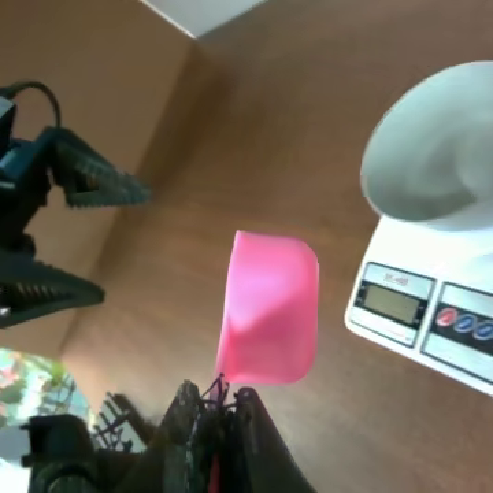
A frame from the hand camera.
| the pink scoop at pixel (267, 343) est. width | 1 inch. |
